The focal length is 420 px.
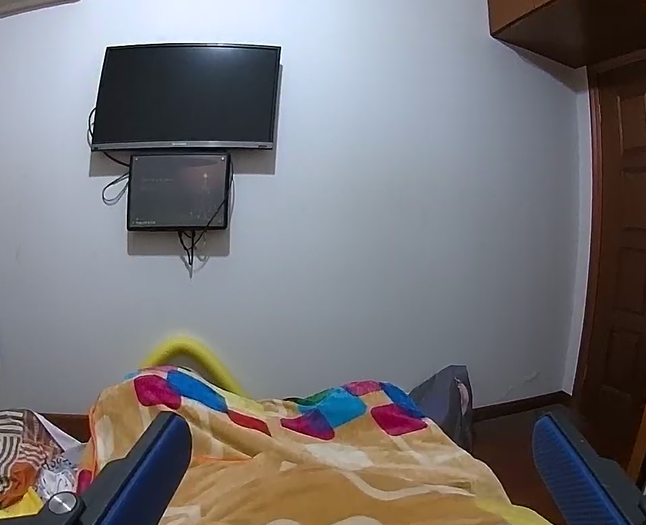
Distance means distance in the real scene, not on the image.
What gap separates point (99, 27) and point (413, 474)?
77.74 inches

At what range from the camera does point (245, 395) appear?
64.82 inches

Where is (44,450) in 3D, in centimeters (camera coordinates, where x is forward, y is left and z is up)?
(77.8, 70.7, -43.8)

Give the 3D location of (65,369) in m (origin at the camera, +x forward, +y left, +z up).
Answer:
(1.462, 1.100, -0.419)

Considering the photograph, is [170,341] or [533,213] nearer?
[170,341]

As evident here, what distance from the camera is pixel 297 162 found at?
5.410ft

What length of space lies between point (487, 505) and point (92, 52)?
1.979m

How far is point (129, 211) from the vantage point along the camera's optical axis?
56.36 inches

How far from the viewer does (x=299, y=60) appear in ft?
5.302

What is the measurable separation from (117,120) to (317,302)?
1105mm

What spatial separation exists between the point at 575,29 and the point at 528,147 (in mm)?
702

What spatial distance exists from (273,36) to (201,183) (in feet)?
2.347

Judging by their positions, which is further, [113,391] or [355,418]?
[355,418]

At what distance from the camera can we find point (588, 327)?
1.951 meters

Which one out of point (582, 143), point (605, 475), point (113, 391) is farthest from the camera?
point (582, 143)

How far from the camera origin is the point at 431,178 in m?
1.791

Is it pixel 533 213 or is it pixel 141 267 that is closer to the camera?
pixel 141 267

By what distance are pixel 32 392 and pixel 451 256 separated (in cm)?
200.2

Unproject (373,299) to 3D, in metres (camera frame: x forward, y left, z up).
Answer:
(1.766, -0.215, -0.158)

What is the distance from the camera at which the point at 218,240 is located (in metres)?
1.598

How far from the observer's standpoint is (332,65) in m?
1.650

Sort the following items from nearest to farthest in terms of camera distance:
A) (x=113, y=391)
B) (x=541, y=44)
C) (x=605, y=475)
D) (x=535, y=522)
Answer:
(x=605, y=475)
(x=535, y=522)
(x=113, y=391)
(x=541, y=44)

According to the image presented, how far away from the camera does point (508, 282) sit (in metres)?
1.933
